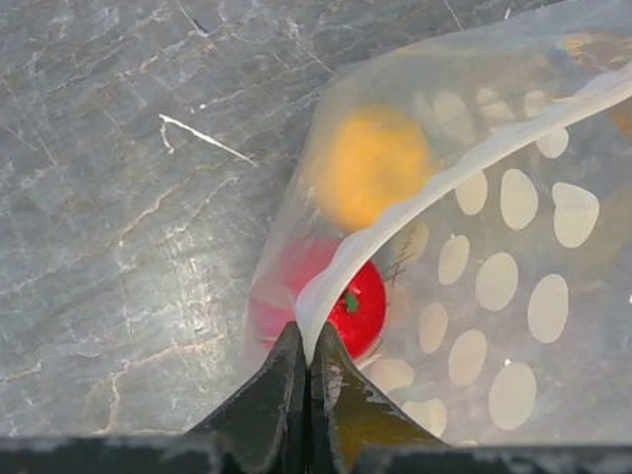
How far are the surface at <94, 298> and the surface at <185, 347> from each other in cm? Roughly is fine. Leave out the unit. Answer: 7
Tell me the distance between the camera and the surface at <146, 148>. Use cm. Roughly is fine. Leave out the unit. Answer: 37
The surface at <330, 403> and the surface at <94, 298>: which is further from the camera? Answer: surface at <94, 298>
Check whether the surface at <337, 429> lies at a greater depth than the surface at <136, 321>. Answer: no
